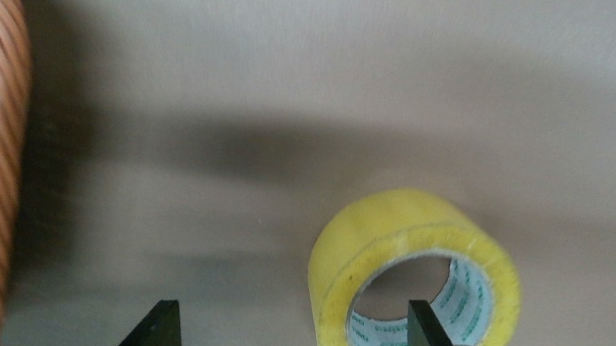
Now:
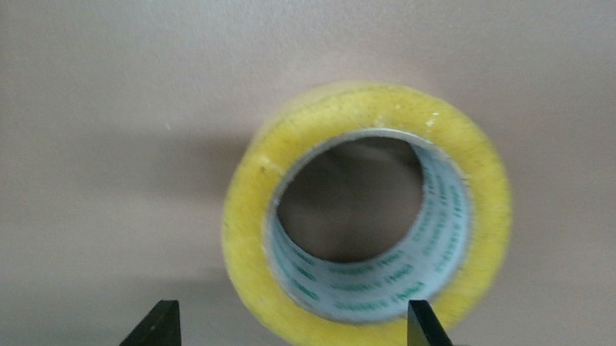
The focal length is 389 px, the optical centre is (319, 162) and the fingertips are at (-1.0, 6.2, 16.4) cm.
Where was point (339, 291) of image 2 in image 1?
out of view
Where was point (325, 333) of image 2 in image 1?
out of view
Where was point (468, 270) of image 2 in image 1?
[486, 342]
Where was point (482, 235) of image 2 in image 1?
[499, 319]
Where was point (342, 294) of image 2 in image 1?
out of view
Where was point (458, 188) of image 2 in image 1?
[484, 287]
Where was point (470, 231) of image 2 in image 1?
[490, 316]
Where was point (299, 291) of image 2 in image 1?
out of view
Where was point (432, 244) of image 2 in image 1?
[458, 316]
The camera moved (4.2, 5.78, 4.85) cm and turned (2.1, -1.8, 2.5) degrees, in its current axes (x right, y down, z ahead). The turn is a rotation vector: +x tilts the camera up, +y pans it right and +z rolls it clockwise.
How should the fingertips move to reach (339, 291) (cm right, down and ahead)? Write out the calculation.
In image 1: out of view, so can't triangulate
Depth by eye ~ 16.8 cm
Right of the camera = (x - centre x) * depth / focal length = (339 - 319) * 16.8 / 389 = 0.9 cm
Down from the camera = (y - centre y) * depth / focal length = (291 - 162) * 16.8 / 389 = 5.6 cm
From the fingertips = (right, down, depth) - fingertips = (0.9, 5.6, 16.8) - (-1.0, 6.2, 16.4) = (1.9, -0.6, 0.4) cm
Would closing now pinch that exact spot? yes
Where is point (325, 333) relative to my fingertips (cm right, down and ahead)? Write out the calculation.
In image 1: out of view, so can't triangulate
Depth by eye ~ 14.5 cm
Right of the camera = (x - centre x) * depth / focal length = (325 - 319) * 14.5 / 389 = 0.2 cm
Down from the camera = (y - centre y) * depth / focal length = (333 - 162) * 14.5 / 389 = 6.4 cm
From the fingertips = (right, down, depth) - fingertips = (0.2, 6.4, 14.5) - (-1.0, 6.2, 16.4) = (1.2, 0.2, -1.9) cm
Would closing now pinch that exact spot? yes
